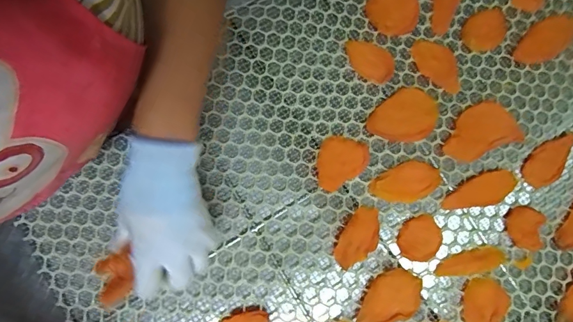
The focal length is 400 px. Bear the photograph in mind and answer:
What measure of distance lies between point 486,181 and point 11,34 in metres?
0.499

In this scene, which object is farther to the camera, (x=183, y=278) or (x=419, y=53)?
(x=419, y=53)

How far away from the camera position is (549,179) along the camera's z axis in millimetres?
514

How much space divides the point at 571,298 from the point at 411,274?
0.194 metres

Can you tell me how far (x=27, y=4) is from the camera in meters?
0.199

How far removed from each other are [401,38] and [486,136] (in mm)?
170

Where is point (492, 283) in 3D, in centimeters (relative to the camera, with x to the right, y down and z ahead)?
(24.7, 14.7, 48.5)

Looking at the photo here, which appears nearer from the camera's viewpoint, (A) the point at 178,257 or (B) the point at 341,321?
(A) the point at 178,257

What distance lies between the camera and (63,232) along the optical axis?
18.90 inches

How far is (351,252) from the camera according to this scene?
479 mm

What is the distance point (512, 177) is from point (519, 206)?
3.8 cm

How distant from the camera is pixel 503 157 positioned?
518 millimetres

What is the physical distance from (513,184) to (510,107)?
0.102m

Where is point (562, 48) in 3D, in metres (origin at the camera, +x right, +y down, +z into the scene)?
(0.361, -0.148, 0.528)

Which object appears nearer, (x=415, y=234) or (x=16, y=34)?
(x=16, y=34)

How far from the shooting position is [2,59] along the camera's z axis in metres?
0.213

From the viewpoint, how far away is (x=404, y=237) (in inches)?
19.46

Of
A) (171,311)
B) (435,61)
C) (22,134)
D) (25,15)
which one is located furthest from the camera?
(435,61)

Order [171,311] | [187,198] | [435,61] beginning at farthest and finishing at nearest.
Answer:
[435,61] > [171,311] > [187,198]

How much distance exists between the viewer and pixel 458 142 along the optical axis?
20.08 inches

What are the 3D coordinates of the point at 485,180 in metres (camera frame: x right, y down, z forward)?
(0.248, 0.024, 0.505)

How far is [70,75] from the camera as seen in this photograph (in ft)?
0.801

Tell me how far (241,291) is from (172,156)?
0.668 ft
